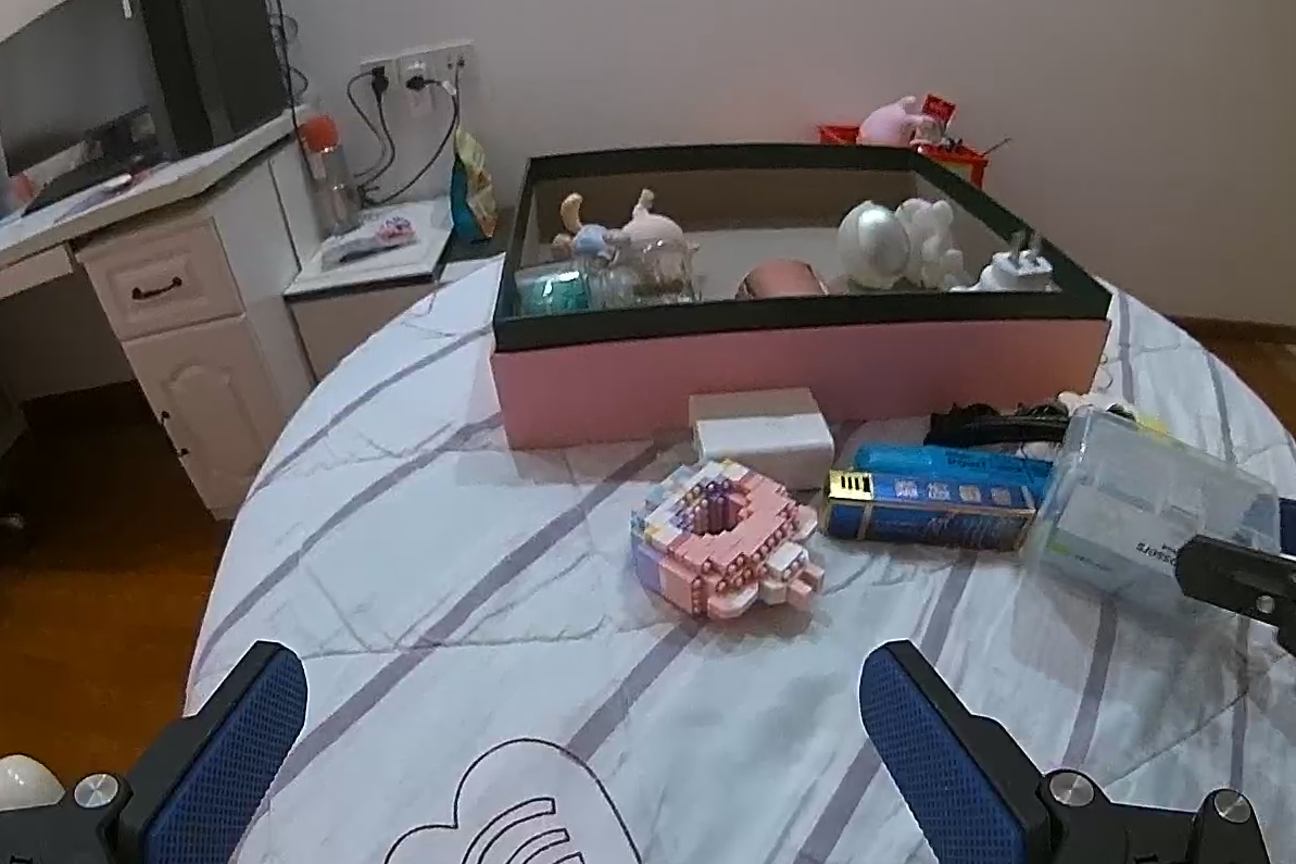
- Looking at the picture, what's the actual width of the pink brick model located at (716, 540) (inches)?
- 2.2 in.
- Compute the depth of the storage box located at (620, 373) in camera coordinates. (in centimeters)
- 24.7 cm.
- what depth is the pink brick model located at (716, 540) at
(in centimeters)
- 19.1 cm.
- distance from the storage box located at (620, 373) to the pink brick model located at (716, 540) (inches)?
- 3.2 in.
